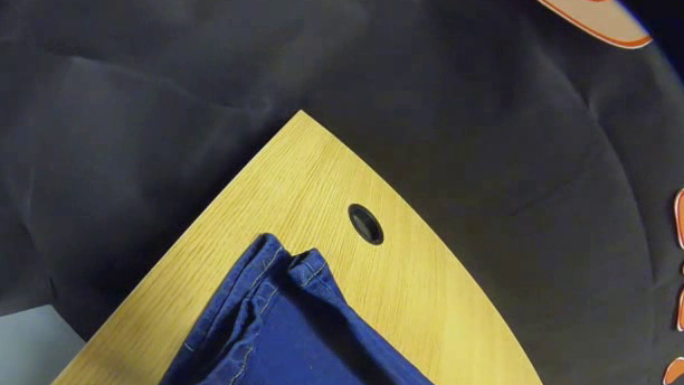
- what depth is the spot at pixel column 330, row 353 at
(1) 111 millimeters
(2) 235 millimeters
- 2
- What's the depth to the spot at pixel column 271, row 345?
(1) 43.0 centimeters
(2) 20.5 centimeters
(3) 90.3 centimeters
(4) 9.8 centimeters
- 2
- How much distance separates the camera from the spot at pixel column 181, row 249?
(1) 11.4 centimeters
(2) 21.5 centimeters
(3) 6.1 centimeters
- 2
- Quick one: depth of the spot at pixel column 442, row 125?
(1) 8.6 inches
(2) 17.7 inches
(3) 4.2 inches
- 2
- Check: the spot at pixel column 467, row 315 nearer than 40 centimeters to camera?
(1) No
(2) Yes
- 1
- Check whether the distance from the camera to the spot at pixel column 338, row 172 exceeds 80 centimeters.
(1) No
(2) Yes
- 1
